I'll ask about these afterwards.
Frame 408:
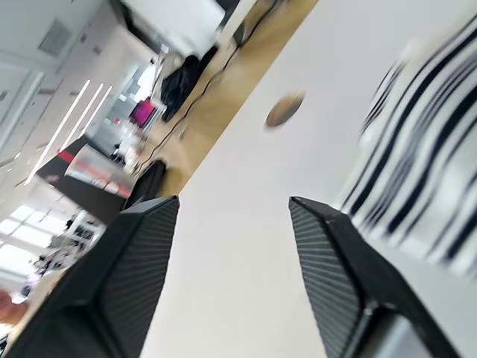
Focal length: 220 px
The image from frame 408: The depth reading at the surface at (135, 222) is 2.8 in.
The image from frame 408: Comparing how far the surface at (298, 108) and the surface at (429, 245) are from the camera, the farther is the surface at (298, 108).
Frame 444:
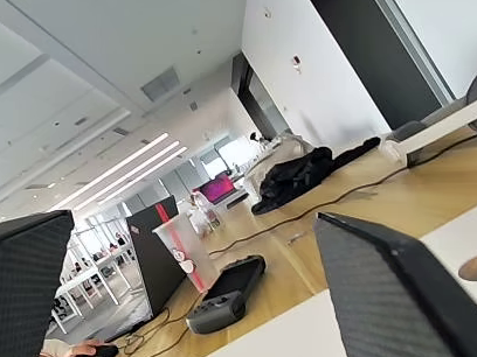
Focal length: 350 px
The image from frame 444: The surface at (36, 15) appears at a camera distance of 80.7 in.
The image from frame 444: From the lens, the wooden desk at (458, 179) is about 22.4 in away.
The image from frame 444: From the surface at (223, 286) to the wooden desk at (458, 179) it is 16.0 in.
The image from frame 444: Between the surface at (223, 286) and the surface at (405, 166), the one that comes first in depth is the surface at (223, 286).
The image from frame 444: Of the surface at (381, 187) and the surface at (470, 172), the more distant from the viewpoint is the surface at (381, 187).
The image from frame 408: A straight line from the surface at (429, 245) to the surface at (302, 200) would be 2.6 in long.
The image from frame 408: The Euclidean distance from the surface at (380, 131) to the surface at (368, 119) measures 0.7 in.
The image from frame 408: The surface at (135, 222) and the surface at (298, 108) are 8.6 in apart.
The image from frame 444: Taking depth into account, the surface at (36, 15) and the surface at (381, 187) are 86.5 in apart.
